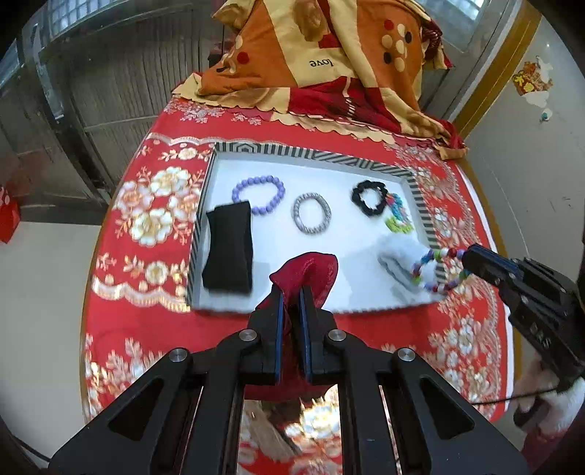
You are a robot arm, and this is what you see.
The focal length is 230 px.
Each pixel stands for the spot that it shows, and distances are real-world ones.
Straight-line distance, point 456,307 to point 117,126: 1219 mm.
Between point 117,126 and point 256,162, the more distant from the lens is point 117,126.
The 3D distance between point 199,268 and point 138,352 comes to 129 mm.
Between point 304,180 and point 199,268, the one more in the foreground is point 199,268.
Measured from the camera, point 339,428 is 190 mm away.
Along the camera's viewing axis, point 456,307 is 286 mm out.
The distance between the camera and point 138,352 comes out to 190 mm.
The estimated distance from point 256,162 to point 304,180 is 80 mm.
